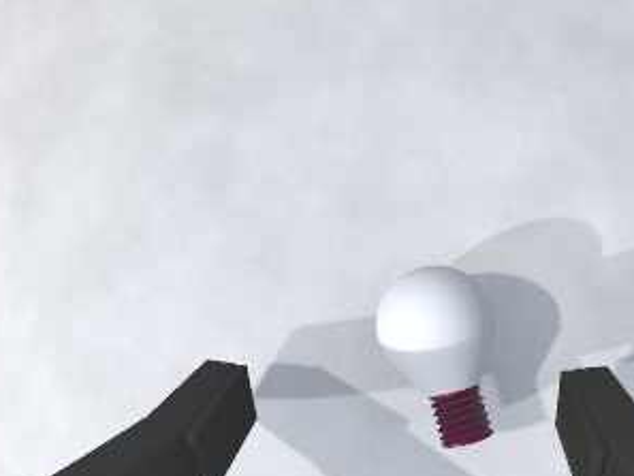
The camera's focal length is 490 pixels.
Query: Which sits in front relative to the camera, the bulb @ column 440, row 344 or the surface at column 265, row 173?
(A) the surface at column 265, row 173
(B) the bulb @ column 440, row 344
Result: (B)
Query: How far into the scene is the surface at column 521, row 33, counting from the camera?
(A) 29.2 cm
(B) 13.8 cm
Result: (B)
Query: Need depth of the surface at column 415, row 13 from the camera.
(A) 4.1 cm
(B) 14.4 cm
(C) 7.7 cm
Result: (B)
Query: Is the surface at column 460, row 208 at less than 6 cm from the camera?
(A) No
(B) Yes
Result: (A)
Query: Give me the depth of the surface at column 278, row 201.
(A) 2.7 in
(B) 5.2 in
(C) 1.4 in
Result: (B)
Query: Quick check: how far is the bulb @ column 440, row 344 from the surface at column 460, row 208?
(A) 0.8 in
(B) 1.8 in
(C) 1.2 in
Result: (B)
